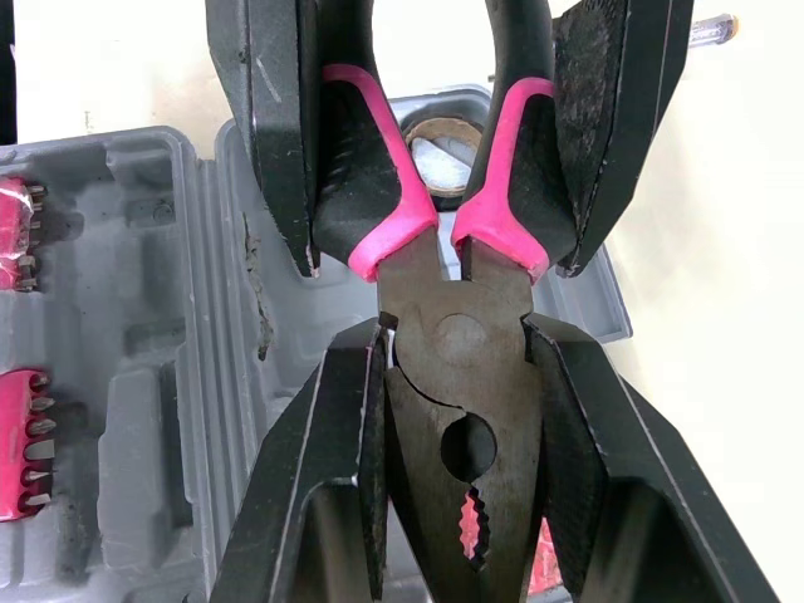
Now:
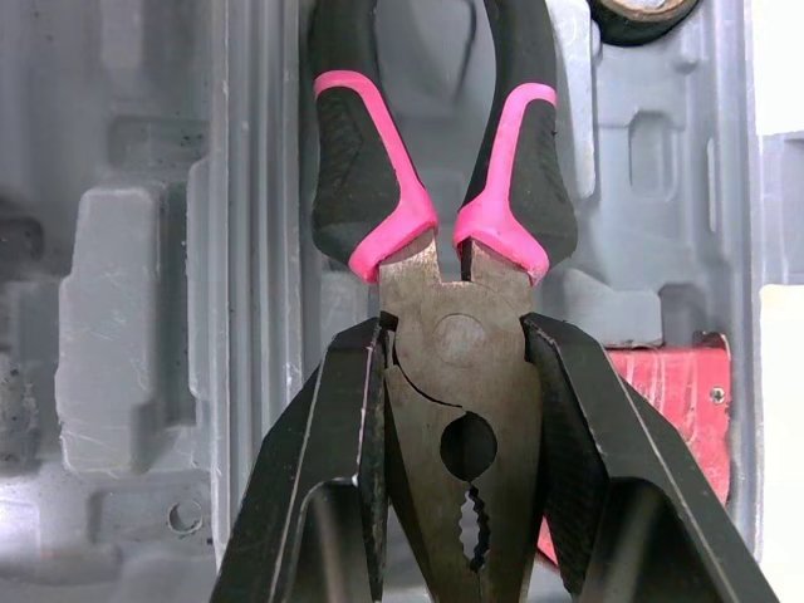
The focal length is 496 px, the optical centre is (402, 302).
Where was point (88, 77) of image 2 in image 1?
[111, 307]
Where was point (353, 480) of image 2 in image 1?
on the gripper
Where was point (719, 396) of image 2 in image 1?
hidden
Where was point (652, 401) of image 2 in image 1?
hidden
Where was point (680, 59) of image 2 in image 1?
hidden
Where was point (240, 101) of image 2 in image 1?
[203, 302]
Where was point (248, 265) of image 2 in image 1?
[217, 405]
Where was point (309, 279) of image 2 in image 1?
[257, 406]
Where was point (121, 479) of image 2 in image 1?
[144, 574]
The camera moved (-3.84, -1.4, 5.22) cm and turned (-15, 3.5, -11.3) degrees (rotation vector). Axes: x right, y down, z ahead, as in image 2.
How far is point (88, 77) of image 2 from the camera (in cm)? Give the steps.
In image 1: (111, 307)
Lens distortion: small
Without the rotation = (111, 307) rotated by (15, -3.5, 11.3) degrees = (72, 106)
Parallax in y = 106 − 77 = 29 px
Pixels from centre = 106 − 302 = -196 px
Depth = (focal length × move down − pixels from centre × move ahead) ÷ parallax = (496 × (-1.4) − (-196) × 5.22) ÷ 29 = (-694.4 − (-1023.12)) ÷ 29 = 328.72 ÷ 29 = 11.3 cm
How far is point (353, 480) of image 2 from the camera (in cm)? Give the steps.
In image 1: it moves with the camera, so can't triangulate
Depth by eye ≈ 5.6 cm
